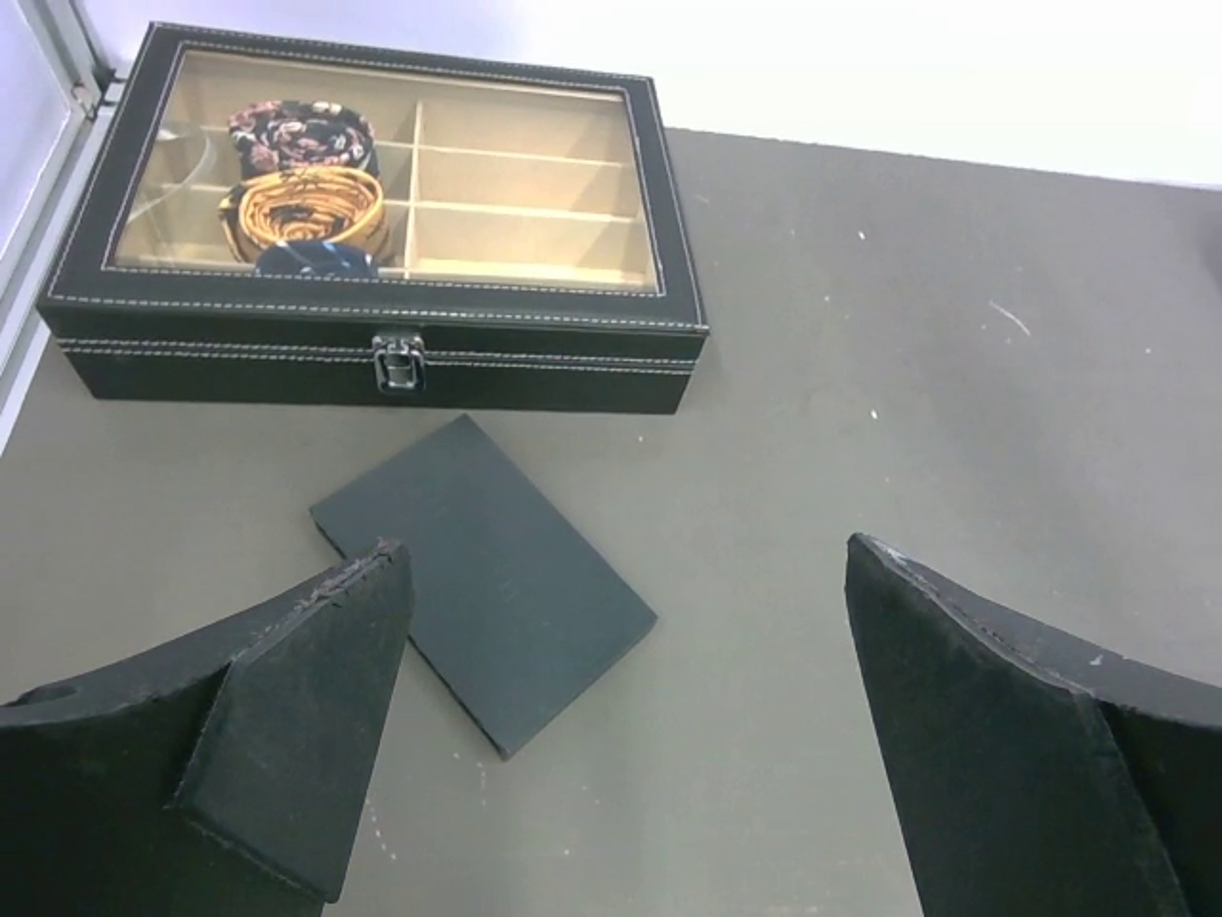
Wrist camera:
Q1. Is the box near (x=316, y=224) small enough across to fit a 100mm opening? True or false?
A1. False

